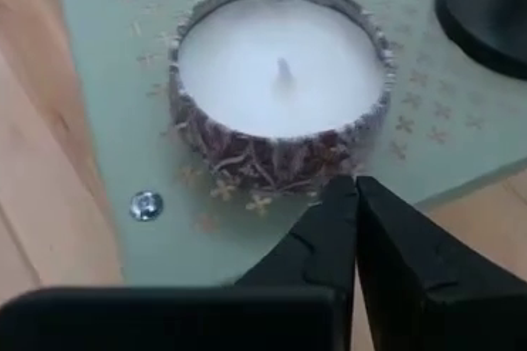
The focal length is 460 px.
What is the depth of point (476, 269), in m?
0.063
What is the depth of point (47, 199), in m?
0.276
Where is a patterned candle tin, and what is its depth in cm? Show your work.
Location: (269, 164)
Opposite edges: (169, 85), (392, 85)
Size in pixels = 392 − 169 = 223 px
True size ≈ 6.1 cm
Distance = focal length × true size ÷ size in pixels = 460 × 6.1 ÷ 223 = 12.6 cm
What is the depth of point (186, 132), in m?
0.126
